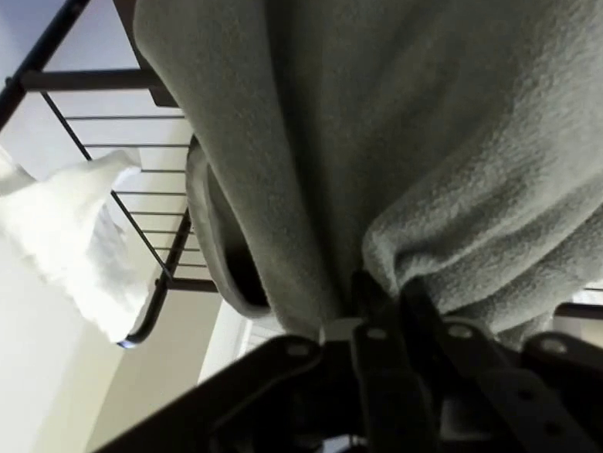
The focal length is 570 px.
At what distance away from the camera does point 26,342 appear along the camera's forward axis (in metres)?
1.04

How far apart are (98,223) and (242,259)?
0.471 ft

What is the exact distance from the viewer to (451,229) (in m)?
0.14

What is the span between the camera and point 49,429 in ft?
3.73

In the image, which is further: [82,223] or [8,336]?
[8,336]

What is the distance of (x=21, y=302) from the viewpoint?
1.01m

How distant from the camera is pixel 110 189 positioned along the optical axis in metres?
0.48

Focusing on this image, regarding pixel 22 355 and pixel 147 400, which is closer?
pixel 22 355

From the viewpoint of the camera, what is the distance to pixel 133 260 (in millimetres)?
600

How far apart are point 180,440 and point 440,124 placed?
0.315 feet

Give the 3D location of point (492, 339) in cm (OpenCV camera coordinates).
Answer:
(4.3, 2.5, 12.8)

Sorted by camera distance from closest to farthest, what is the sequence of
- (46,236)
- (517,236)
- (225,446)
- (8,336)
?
(225,446)
(517,236)
(46,236)
(8,336)

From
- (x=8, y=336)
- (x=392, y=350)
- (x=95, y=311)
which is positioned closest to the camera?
(x=392, y=350)

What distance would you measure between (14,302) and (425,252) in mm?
1014

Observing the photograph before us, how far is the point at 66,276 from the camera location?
492mm

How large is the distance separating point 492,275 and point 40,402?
115.0cm

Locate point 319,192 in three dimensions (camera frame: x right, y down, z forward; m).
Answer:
(0.005, -0.010, 0.159)

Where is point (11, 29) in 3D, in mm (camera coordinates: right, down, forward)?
(-452, -307, 883)

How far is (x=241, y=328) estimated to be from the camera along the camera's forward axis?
5.491ft

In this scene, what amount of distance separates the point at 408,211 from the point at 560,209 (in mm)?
42

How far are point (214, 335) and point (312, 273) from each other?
1312 mm

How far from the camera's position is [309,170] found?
0.16 metres
